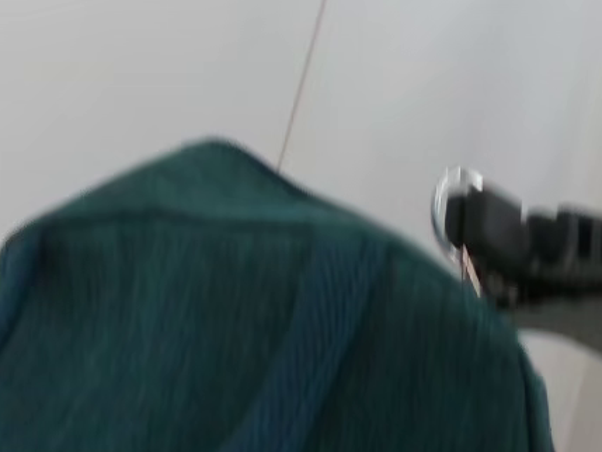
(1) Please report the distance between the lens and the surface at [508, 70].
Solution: The camera is 102.4 centimeters from the surface at [508, 70].
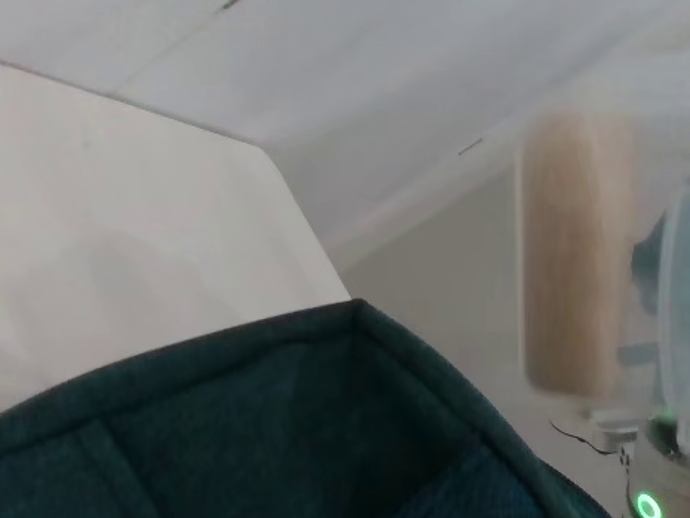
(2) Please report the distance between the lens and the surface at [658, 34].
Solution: The camera is 129.2 centimeters from the surface at [658, 34].
